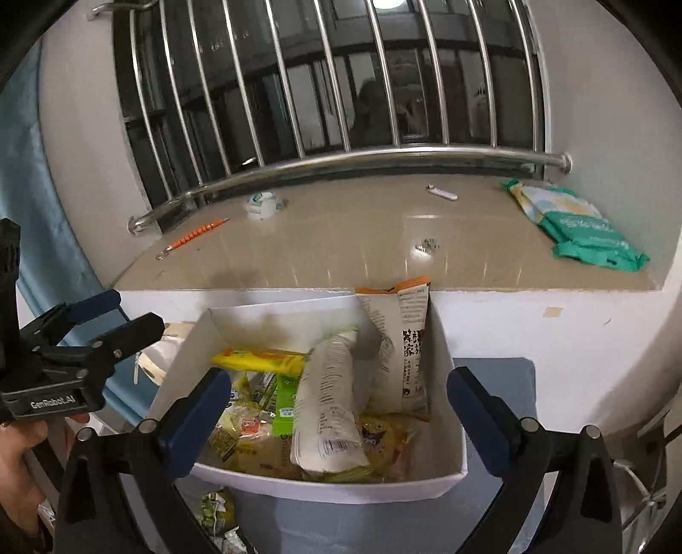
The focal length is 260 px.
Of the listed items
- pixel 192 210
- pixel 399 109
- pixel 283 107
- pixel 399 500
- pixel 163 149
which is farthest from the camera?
pixel 192 210

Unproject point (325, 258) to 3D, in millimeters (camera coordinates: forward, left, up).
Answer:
(380, 15, 53)

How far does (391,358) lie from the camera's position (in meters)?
0.253

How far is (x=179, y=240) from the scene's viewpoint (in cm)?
58.4

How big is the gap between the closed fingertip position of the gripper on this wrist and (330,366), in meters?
0.133

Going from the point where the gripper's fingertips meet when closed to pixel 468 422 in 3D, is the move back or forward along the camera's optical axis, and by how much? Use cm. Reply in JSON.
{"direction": "back", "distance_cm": 4.8}

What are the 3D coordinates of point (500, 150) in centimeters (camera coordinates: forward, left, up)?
(48.4, -40.7, 35.6)

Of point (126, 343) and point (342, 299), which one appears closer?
point (126, 343)

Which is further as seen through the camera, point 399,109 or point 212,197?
point 212,197

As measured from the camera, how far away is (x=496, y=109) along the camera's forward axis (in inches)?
18.55

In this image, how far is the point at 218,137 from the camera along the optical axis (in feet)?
2.058

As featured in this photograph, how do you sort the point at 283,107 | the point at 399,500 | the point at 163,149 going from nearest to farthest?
the point at 399,500, the point at 283,107, the point at 163,149

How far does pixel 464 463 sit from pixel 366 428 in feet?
0.449

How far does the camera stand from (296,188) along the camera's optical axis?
2.451ft

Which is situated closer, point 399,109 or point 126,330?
point 126,330

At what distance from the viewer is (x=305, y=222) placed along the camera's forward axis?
506mm

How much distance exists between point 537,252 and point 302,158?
0.598 meters

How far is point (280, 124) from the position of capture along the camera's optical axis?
60.6 cm

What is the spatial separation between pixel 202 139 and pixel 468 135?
789mm

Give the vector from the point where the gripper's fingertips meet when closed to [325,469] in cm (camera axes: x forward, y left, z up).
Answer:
(3.7, 1.0, -9.5)

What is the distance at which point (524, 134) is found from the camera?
492 millimetres

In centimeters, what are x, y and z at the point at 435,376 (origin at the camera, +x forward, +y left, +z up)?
(23.8, -9.8, -8.1)

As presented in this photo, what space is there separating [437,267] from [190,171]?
865 millimetres

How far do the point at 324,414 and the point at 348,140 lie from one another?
623 mm

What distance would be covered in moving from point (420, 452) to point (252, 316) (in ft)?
0.856

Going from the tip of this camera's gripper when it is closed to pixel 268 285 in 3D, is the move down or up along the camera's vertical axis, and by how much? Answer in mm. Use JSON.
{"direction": "up", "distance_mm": 48}

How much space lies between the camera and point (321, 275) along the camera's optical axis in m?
0.344
